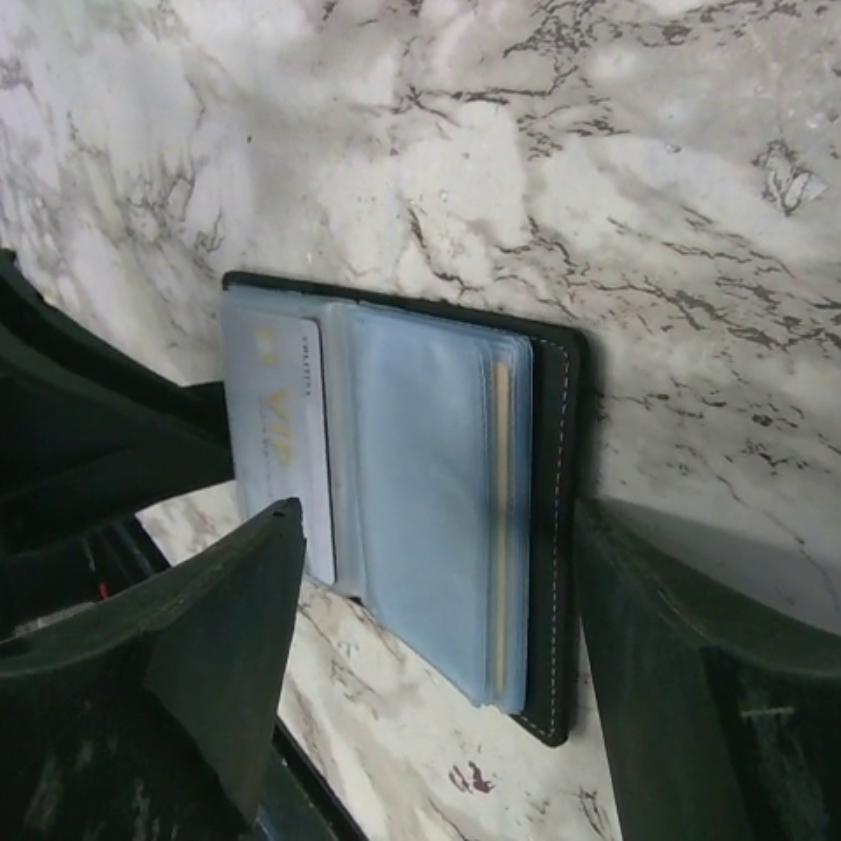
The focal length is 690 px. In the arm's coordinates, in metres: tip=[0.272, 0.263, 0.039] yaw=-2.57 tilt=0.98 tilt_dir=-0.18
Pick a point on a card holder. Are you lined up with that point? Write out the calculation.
Card holder: pixel (377, 337)
Where the gripper would land, going straight down: (481, 499)
Gap right in the picture ≈ -0.038 m
Gap up in the picture ≈ 0.034 m
Picture right, in the arm's axes = (cos(yaw), sin(yaw)) = (cos(-2.57), sin(-2.57)) = (-0.841, -0.541)
Picture up, in the arm's axes = (-sin(yaw), cos(yaw)) = (0.541, -0.841)
Move = gap right × picture right + gap up × picture up = -0.038 × (-0.841, -0.541) + 0.034 × (0.541, -0.841) = (0.050, -0.008) m
Target = tip + move = (0.272, 0.263) + (0.050, -0.008) = (0.322, 0.255) m
Length of the move = √(0.050² + (-0.008)²) = 0.051 m
Lined up (within 0.02 m)? 0.051 ≥ 0.02, so no
